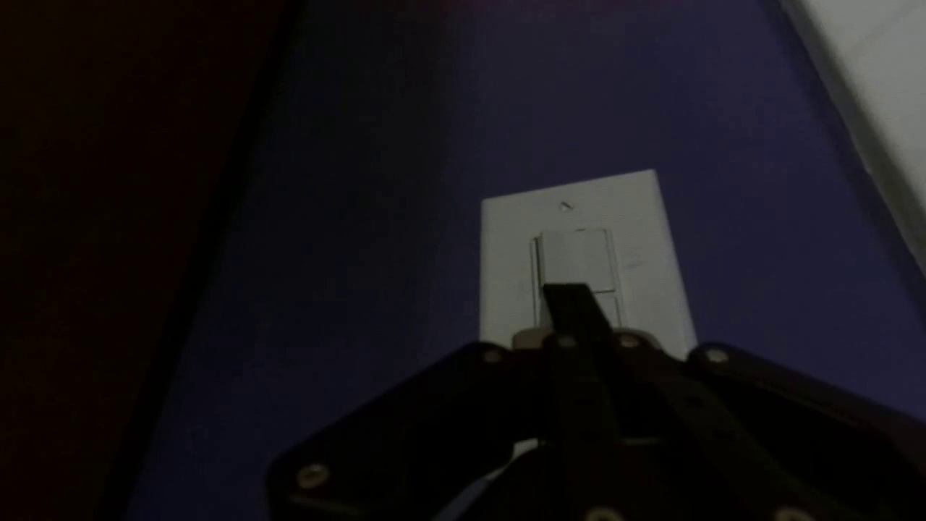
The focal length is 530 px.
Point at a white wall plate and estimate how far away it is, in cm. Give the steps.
Location: (580, 232)
Opposite edges: (481, 264), (677, 264)
Size in the image = 677 - 481 = 196 px
True size: about 7.9 cm
Depth = focal length * true size / size in the image = 530 * 7.9 / 196 = 21.4 cm
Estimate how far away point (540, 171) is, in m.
0.250
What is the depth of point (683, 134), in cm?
23.7
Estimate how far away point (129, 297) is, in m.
0.233
